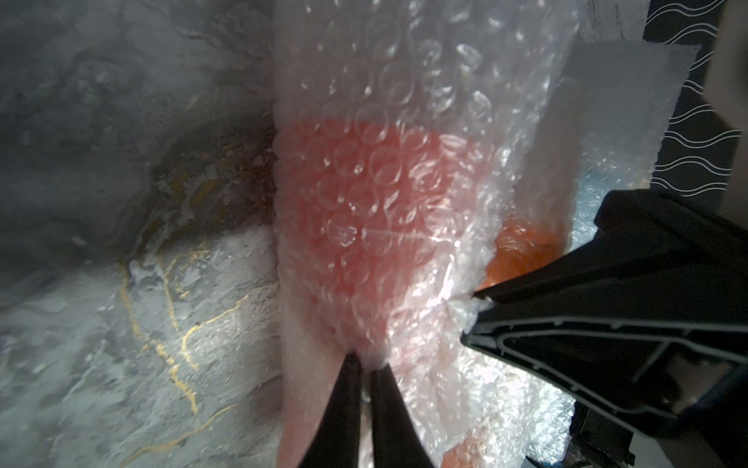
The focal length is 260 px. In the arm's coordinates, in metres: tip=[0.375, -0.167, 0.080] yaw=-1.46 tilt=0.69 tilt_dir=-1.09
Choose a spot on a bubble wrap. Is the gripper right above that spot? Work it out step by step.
Bubble wrap: pixel (411, 86)
Where the gripper would land: (295, 295)
Gap right in the picture ≈ 0.004 m
Gap up in the picture ≈ 0.087 m
Picture right, in the arm's axes = (cos(yaw), sin(yaw)) = (cos(-1.46), sin(-1.46)) = (0.111, -0.994)
Picture up, in the arm's axes = (-sin(yaw), cos(yaw)) = (0.994, 0.111)
Move = gap right × picture right + gap up × picture up = 0.004 × (0.111, -0.994) + 0.087 × (0.994, 0.111) = (0.087, 0.006) m
Target = tip + move = (0.375, -0.167) + (0.087, 0.006) = (0.462, -0.161) m
Length of the move = √(0.087² + 0.006²) = 0.087 m
Lined up (within 0.02 m)? 0.087 ≥ 0.02, so no
